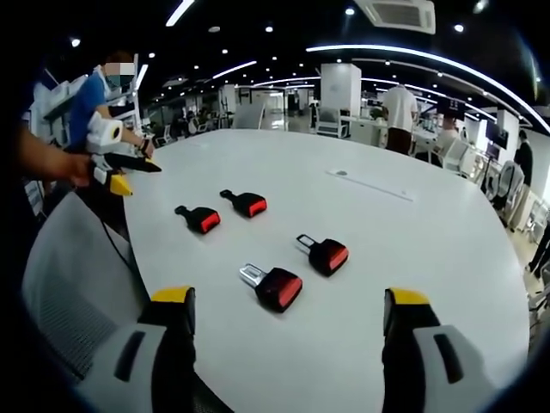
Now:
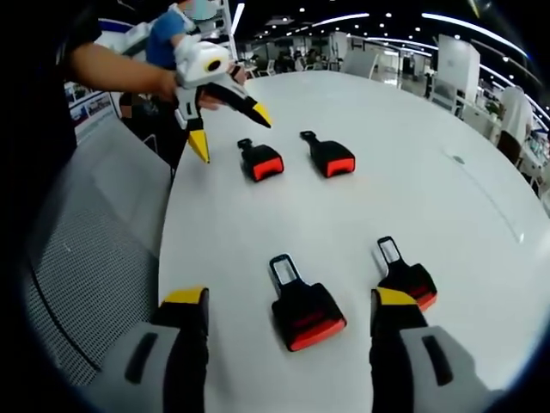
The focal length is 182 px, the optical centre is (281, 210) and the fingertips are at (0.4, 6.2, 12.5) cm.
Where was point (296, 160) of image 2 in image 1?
[224, 212]
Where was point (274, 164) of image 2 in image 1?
[213, 218]
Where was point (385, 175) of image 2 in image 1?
[289, 203]
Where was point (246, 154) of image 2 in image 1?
[188, 216]
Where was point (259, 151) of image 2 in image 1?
[197, 213]
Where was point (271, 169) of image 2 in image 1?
[212, 222]
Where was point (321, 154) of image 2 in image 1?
[241, 203]
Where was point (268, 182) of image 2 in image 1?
[212, 232]
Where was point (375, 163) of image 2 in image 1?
[281, 196]
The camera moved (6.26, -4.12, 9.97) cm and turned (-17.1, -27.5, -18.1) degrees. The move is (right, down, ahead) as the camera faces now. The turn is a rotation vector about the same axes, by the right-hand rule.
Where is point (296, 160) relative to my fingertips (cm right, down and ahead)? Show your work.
Same point in image 1: (224, 212)
Lens distortion: too large to triangulate
Depth by eye: about 29.2 cm
Right of the camera: about 2.3 cm
Down from the camera: about -8.3 cm
From the fingertips = (right, down, depth) - fingertips = (2.3, -8.3, 29.2) - (0.4, 6.2, 12.5) = (1.9, -14.5, 16.7) cm
Between the fingers? no
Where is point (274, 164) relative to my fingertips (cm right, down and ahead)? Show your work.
Same point in image 1: (213, 218)
Lens distortion: too large to triangulate
Depth by eye: about 25.0 cm
Right of the camera = (x - centre x) * depth / focal length = (274 - 281) * 25.0 / 182 = -1.0 cm
Down from the camera = (y - centre y) * depth / focal length = (164 - 210) * 25.0 / 182 = -6.3 cm
From the fingertips = (right, down, depth) - fingertips = (-1.0, -6.3, 25.0) - (0.4, 6.2, 12.5) = (-1.4, -12.5, 12.5) cm
Between the fingers? no
